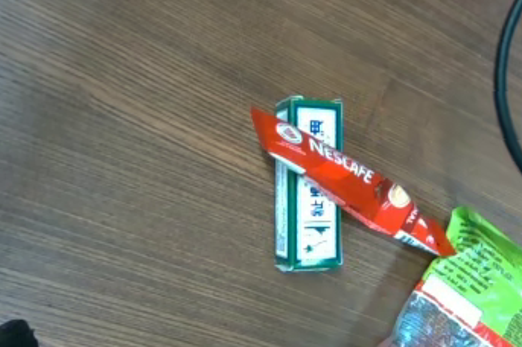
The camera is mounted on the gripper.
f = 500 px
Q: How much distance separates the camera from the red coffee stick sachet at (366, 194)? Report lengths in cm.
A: around 28.3 cm
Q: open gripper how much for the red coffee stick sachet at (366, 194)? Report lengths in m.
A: around 0.026 m
